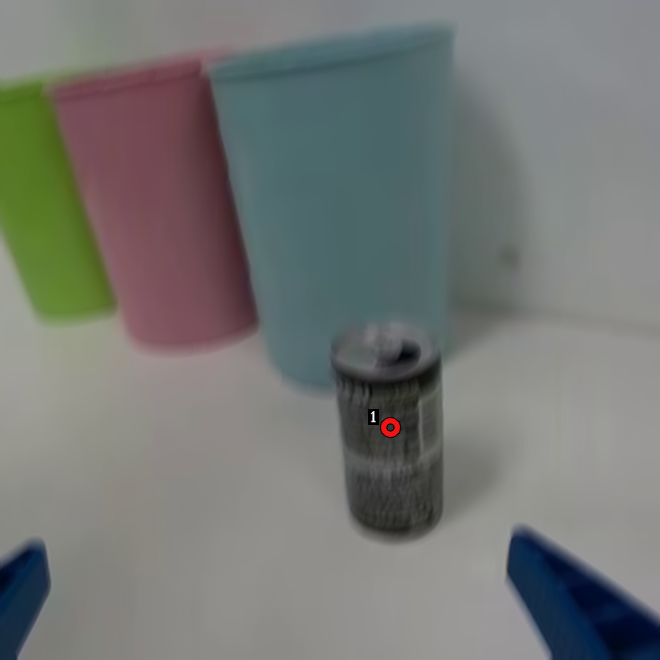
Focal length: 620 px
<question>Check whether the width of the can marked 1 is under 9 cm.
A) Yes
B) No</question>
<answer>A)</answer>
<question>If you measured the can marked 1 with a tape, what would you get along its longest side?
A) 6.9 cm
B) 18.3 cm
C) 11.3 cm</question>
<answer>C)</answer>
